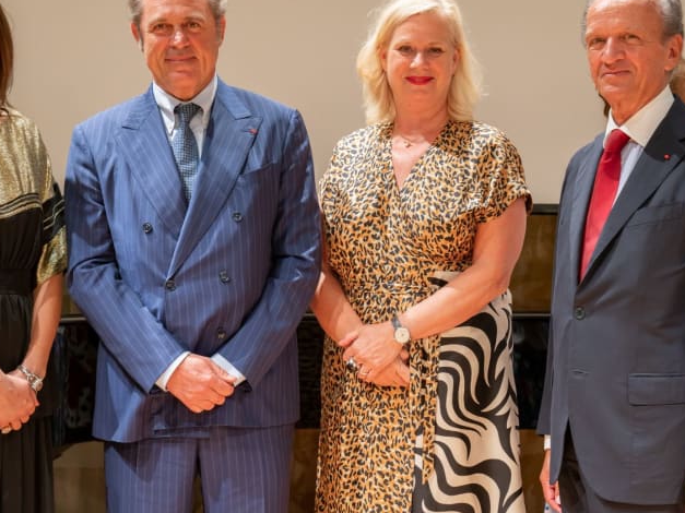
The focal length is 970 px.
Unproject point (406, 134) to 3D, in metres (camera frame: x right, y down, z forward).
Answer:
(0.19, -0.36, 2.86)

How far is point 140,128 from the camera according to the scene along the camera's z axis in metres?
2.63

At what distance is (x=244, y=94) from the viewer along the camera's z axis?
9.09 feet

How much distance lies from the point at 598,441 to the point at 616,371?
0.16 metres

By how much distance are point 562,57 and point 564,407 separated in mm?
2471

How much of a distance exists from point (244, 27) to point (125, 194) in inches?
70.0

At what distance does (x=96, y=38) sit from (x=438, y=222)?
203 cm

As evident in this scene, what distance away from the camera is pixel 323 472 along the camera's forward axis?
9.24 feet

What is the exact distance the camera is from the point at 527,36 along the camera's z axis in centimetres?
434

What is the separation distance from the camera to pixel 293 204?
8.79ft

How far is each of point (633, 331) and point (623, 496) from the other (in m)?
0.36

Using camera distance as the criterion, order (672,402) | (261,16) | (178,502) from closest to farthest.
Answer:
(672,402)
(178,502)
(261,16)

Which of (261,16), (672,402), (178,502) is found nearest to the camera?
(672,402)

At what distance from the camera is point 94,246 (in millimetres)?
2589

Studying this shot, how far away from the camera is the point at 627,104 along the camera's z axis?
2.27 metres

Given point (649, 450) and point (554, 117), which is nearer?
point (649, 450)

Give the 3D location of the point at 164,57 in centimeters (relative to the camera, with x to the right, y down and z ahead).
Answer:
(-49, -54, 263)

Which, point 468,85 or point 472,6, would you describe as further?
point 472,6

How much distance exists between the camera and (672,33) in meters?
2.27

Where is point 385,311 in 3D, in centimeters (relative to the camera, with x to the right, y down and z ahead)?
(12, 15, 272)

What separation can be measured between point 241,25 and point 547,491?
248 cm

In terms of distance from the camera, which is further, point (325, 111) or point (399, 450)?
point (325, 111)

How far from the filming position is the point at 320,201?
9.47ft
